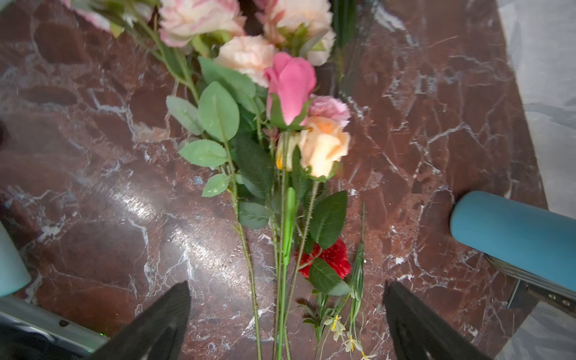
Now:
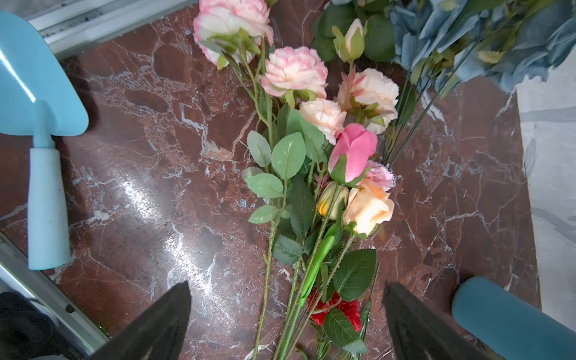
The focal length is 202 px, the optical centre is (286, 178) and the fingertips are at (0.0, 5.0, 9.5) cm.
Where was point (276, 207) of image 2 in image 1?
[226, 173]
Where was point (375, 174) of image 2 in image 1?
[321, 108]
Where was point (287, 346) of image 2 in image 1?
[284, 304]
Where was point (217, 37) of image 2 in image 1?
out of view
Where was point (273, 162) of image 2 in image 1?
[205, 126]
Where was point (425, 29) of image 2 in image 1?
out of view
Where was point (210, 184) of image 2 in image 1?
[155, 169]
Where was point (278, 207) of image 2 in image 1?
[228, 173]
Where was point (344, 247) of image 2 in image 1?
[311, 196]
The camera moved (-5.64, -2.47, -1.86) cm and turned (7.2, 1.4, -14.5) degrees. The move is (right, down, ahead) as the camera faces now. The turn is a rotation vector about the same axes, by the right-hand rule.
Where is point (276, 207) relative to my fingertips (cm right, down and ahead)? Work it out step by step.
Match in image 1: (226, 173)
Lens distortion: small
Without the rotation = (226, 173) rotated by (-7.2, -1.4, 14.5) degrees = (221, 183)
Disparity in x = 221 − 276 = -55 px
Pixels from centre = 221 − 286 = -65 px
Depth = (focal length × move right − pixels from centre × move ahead) ÷ disparity = (202 × (-5.64) − (-65) × (-1.86)) ÷ (-55) = (-1139.28 − 120.9) ÷ (-55) = -1260.18 ÷ (-55) = 22.9 cm
Right of the camera ≈ -1.1 cm
Down from the camera ≈ 3.0 cm
From the fingertips = (right, down, depth) − fingertips = (-1.1, 3.0, 22.9) − (0.0, 5.0, 9.5) = (-1.1, -2.0, 13.4) cm
Between the fingers? no
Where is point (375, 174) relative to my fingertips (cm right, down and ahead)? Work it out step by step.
Match in image 1: (321, 108)
Lens distortion: small
Without the rotation = (321, 108) rotated by (-7.2, -1.4, 14.5) degrees = (328, 145)
Disparity in x = 328 − 375 = -47 px
Pixels from centre = 328 − 286 = 42 px
Depth = (focal length × move right − pixels from centre × move ahead) ÷ disparity = (202 × (-5.64) − 42 × (-1.86)) ÷ (-47) = (-1139.28 − (-78.12)) ÷ (-47) = -1061.16 ÷ (-47) = 22.6 cm
Right of the camera = (x − centre x) × depth ÷ focal length = (375 − 286) × 22.6 ÷ 202 = 10.0 cm
Down from the camera = (y − centre y) × depth ÷ focal length = (174 − 178) × 22.6 ÷ 202 = -0.4 cm
From the fingertips = (right, down, depth) − fingertips = (10.0, -0.4, 22.6) − (0.0, 5.0, 9.5) = (10.0, -5.4, 13.1) cm
Between the fingers? no
